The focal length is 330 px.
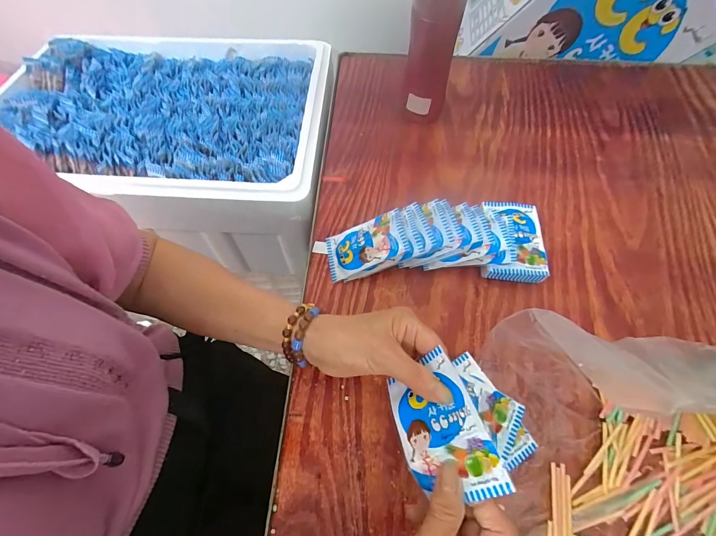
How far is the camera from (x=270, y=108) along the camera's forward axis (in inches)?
22.79

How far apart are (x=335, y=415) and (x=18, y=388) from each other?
0.241 m

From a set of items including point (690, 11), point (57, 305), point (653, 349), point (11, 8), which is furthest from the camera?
point (11, 8)

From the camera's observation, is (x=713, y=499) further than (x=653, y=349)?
Yes

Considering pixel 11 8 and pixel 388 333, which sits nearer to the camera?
pixel 388 333

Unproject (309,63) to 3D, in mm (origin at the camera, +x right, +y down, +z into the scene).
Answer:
(-97, -405, 654)

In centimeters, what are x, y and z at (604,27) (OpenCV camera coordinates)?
(43.3, -42.3, 58.0)

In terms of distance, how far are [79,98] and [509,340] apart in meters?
0.811

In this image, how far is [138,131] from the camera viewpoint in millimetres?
549

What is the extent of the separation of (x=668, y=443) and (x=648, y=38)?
2.194 feet

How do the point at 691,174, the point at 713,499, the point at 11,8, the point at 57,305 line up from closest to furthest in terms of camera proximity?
the point at 57,305 < the point at 713,499 < the point at 691,174 < the point at 11,8

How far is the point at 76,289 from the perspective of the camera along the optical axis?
225 mm

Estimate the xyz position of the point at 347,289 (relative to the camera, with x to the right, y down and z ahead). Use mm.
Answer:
(-13, 27, 404)

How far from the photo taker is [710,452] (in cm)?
30.5

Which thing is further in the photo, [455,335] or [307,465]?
[455,335]

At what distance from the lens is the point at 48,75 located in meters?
0.612

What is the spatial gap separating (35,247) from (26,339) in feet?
0.187

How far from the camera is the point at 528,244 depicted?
397 mm

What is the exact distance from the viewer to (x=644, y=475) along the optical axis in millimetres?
304

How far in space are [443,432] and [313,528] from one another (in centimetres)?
15.9

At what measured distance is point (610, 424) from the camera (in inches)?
12.53

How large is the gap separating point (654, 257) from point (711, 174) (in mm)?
200

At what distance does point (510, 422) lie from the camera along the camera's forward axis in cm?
31.2
